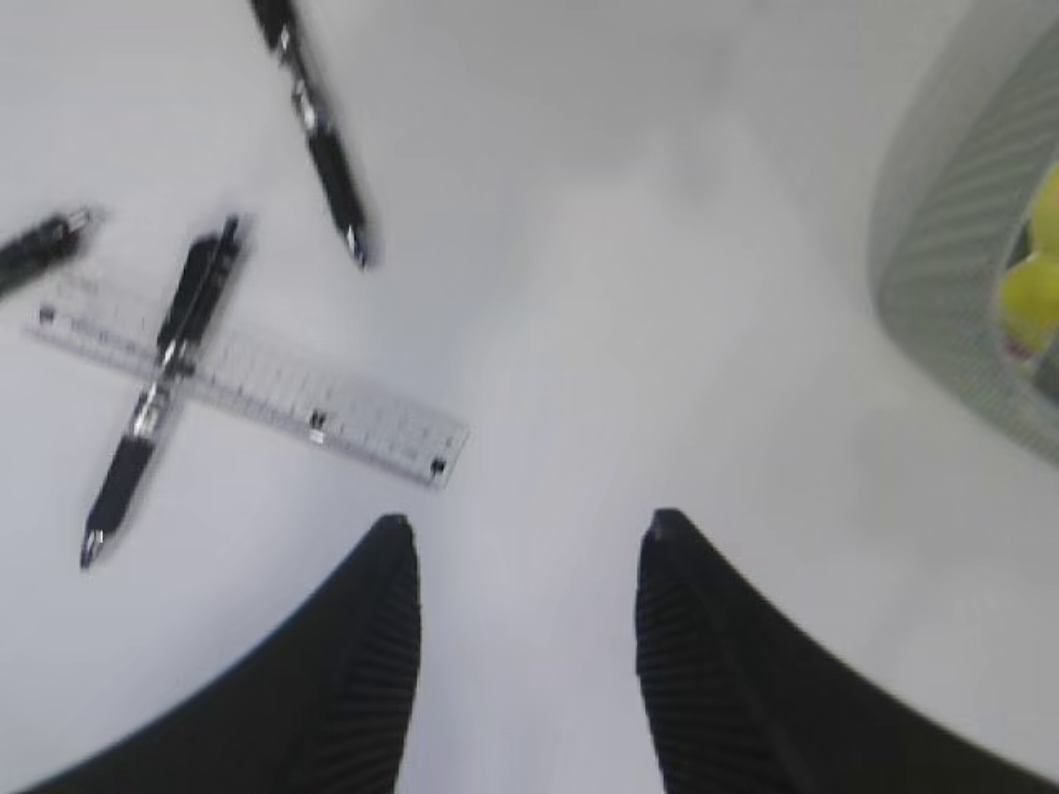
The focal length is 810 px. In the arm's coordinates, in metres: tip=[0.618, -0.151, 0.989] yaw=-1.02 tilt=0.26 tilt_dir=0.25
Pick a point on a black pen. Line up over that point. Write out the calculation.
Black pen: pixel (53, 240)
Spot straight below the gripper: (473, 342)
Offset right in the picture ~ -0.149 m
Offset up in the picture ~ 0.038 m
Picture right, in the arm's axes = (cos(yaw), sin(yaw)) = (cos(-1.02), sin(-1.02)) = (0.523, -0.852)
Picture up, in the arm's axes = (-sin(yaw), cos(yaw)) = (0.852, 0.523)
Move = offset right * picture right + offset up * picture up = -0.149 * (0.523, -0.852) + 0.038 * (0.852, 0.523) = (-0.046, 0.147) m
New position = tip + move = (0.618, -0.151) + (-0.046, 0.147) = (0.572, -0.004) m
Distance to move = sqrt((-0.046)**2 + 0.147**2) = 0.154 m
Lined up to begin with (within 0.02 m)? 0.154 >= 0.02, so no
